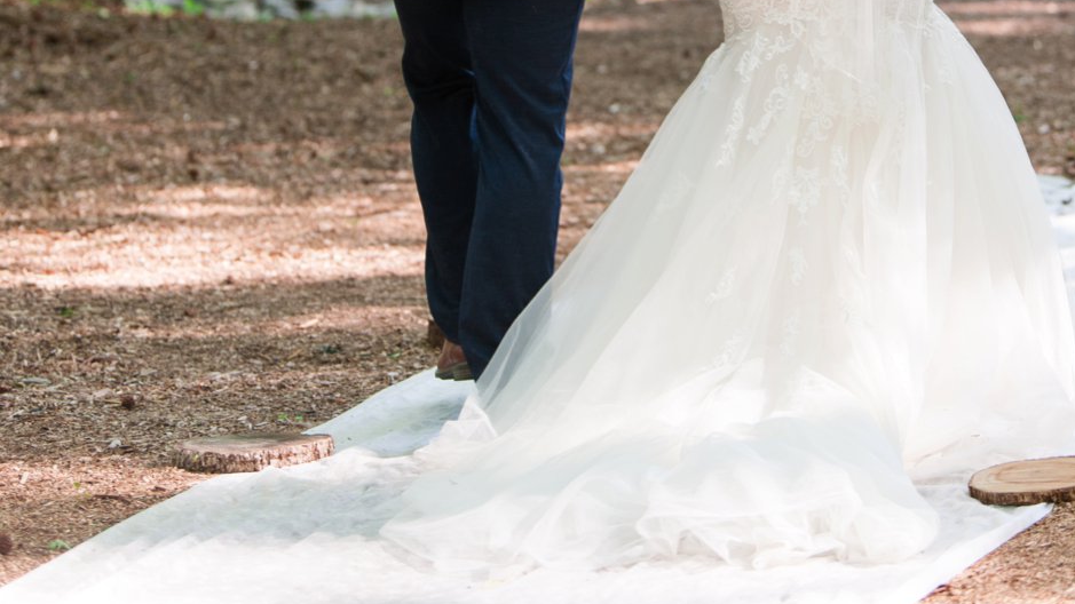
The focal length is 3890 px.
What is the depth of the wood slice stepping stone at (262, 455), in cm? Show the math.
Edge pixels: (171, 458), (334, 449)
Real span ≈ 31.0 cm
Apparent span = √((334 − 171)² + (458 − 449)²) = 163 px
Depth = focal length × real span ÷ apparent span = 3890 × 31.0 ÷ 163 = 739.8 cm
